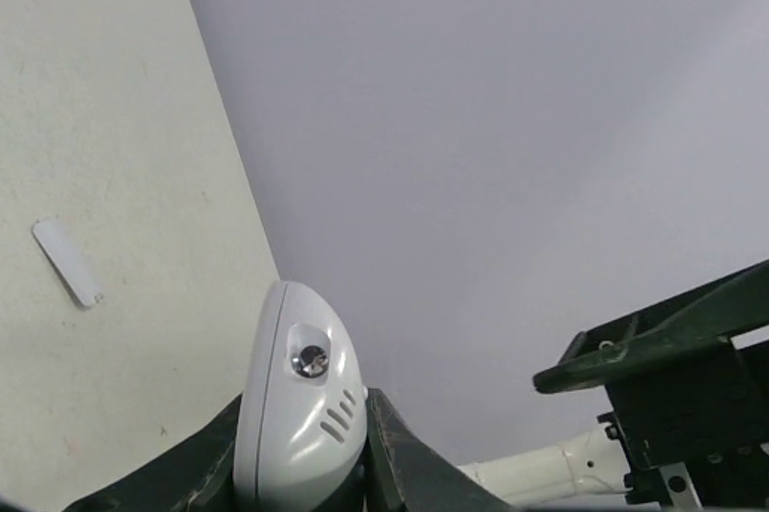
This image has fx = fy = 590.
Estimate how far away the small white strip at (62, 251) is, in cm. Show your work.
Physical size: about 6.1 cm
Edges: (42, 221), (96, 302)
Size in the image = sqrt((96 - 42)^2 + (302 - 221)^2) = 97 px
Depth = focal length * physical size / size in the image = 590 * 6.1 / 97 = 37.1 cm
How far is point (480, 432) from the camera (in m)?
0.83
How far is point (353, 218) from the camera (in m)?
0.84
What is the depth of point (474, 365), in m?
0.82
